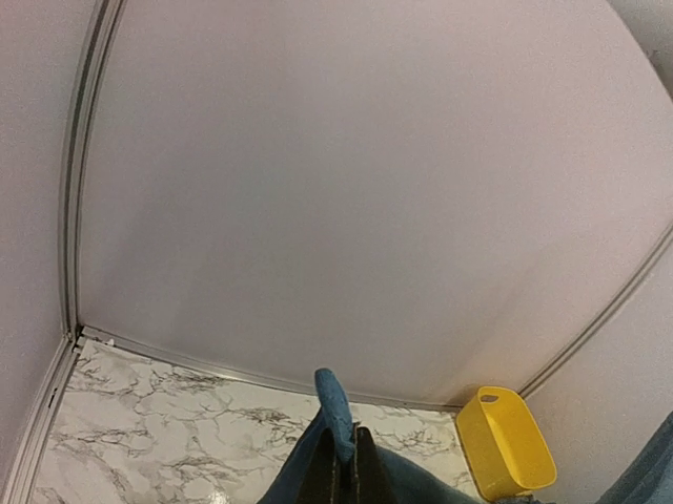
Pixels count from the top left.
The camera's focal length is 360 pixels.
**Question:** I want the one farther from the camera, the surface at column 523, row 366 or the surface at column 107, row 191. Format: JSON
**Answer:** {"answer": "surface at column 523, row 366"}

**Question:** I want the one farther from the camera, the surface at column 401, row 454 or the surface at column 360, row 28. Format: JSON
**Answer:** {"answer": "surface at column 401, row 454"}

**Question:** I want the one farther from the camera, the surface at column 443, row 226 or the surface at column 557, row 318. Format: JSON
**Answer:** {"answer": "surface at column 557, row 318"}

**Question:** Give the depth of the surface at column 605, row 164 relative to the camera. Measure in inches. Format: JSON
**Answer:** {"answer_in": 20.9}

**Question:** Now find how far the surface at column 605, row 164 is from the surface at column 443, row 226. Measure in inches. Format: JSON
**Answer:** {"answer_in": 14.1}

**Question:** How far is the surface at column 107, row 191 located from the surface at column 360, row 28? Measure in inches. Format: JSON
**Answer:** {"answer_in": 16.6}

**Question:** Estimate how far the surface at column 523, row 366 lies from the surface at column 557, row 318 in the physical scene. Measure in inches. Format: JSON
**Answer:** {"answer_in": 7.4}

